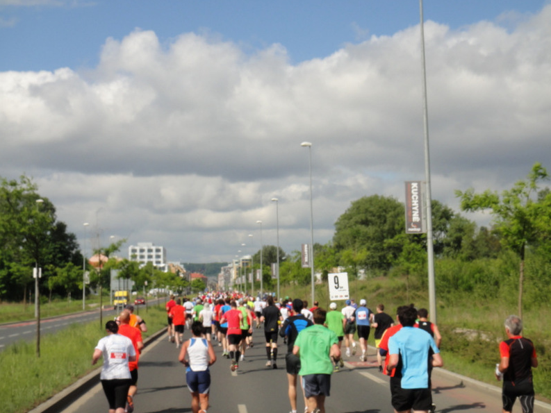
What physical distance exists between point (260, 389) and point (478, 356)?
617cm

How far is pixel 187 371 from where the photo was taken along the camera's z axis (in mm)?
9089

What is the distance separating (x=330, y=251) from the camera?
52.7m

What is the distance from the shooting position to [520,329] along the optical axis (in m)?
7.40

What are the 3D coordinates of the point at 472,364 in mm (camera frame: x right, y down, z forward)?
(4714, 3768, 15776)

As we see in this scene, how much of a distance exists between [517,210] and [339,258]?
4240cm

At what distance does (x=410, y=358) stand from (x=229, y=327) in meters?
10.5

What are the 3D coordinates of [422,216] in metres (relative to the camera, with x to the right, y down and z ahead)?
(4.20, 0.30, 18.90)

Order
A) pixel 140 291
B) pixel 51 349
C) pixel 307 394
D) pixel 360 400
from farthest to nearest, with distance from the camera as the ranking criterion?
pixel 140 291
pixel 51 349
pixel 360 400
pixel 307 394

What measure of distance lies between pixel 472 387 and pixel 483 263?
36.0 meters

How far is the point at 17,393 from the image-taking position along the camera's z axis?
34.5 ft

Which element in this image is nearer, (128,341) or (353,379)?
(128,341)

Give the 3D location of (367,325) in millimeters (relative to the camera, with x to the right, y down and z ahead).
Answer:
(2559, 3291, 18294)

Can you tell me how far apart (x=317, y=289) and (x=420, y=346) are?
2038 inches

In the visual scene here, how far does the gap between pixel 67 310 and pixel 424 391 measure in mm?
63324

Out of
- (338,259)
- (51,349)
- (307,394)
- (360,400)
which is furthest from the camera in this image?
(338,259)

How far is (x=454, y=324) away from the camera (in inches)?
818

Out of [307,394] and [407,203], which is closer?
[307,394]

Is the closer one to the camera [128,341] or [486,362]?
[128,341]

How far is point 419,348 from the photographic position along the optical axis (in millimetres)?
6823

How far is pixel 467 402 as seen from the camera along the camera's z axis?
36.2ft

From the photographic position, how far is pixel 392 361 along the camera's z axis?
6768 millimetres

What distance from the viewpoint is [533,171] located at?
60.3 feet
